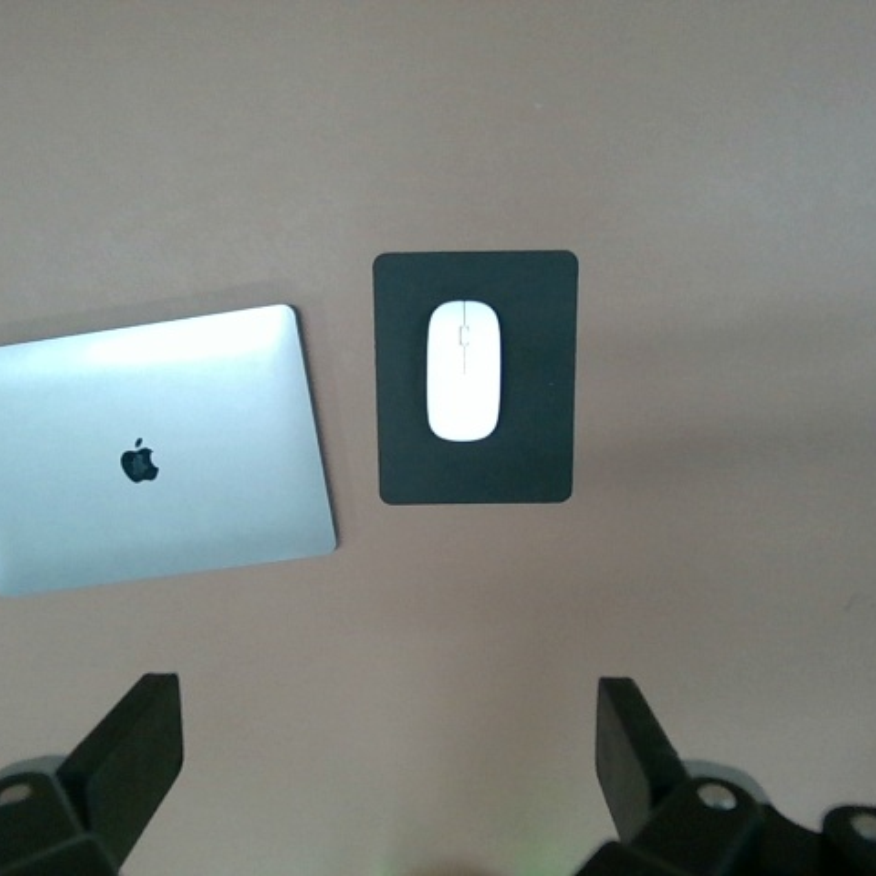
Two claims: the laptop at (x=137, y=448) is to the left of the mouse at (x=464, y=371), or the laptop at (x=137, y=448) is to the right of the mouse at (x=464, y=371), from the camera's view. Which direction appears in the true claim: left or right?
left
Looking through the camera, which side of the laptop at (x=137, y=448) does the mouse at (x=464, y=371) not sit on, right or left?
left
